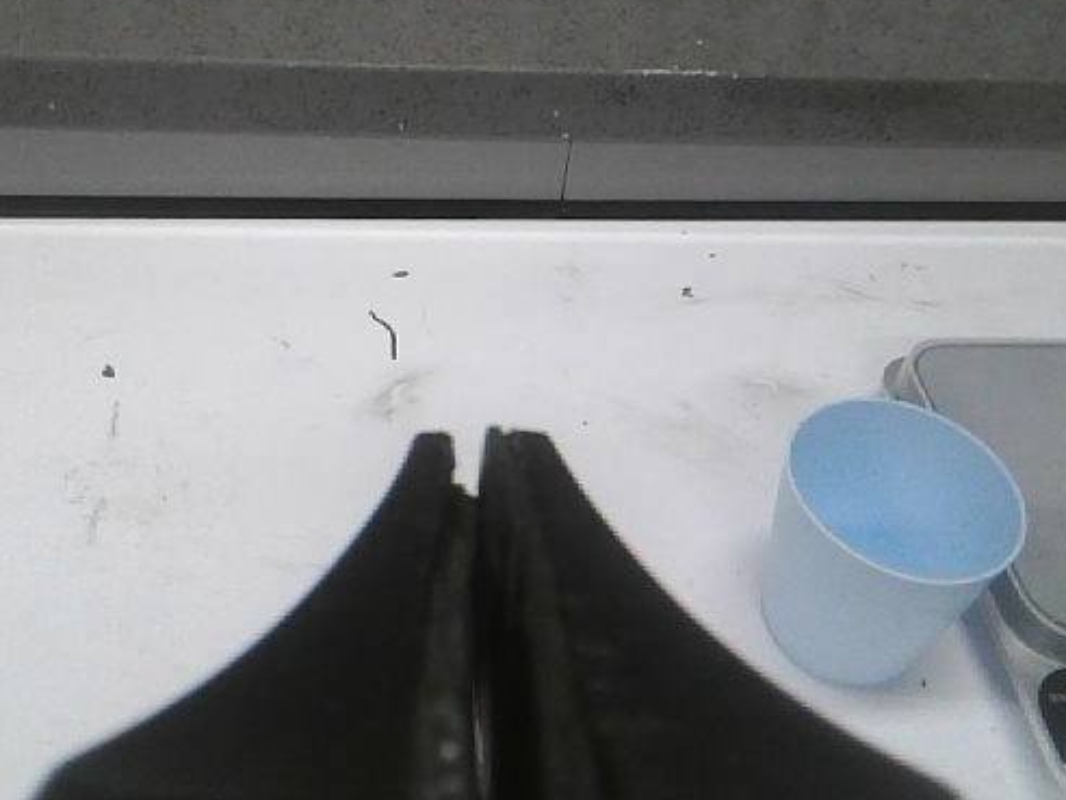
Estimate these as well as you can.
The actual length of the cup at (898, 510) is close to 101 millimetres.
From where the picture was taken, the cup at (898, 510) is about 400 millimetres away.
